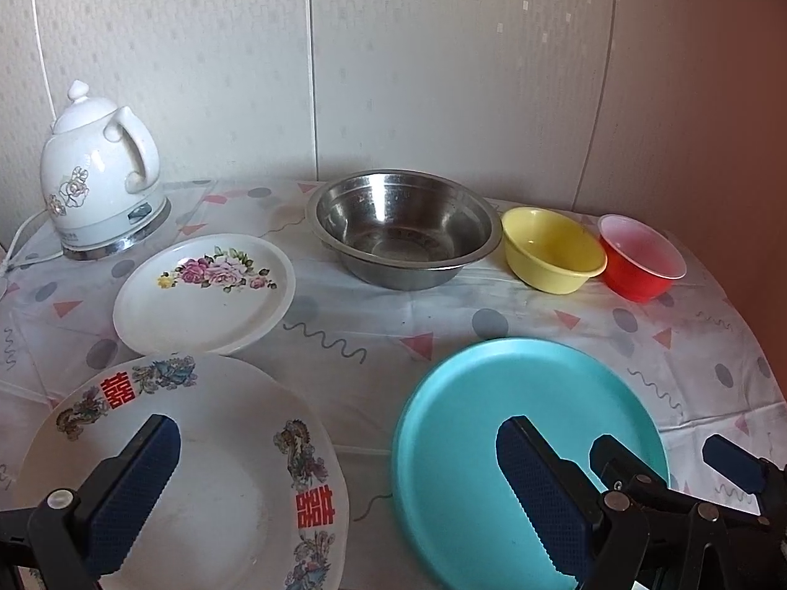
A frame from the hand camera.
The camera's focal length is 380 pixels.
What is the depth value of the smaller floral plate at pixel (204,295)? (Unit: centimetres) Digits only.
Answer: 32
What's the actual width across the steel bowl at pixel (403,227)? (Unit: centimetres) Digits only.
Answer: 16
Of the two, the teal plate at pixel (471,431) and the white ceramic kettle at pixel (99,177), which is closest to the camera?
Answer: teal plate
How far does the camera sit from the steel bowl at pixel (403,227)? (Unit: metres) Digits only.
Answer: 0.40
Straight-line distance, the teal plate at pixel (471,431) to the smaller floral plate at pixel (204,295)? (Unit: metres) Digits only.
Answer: 0.24
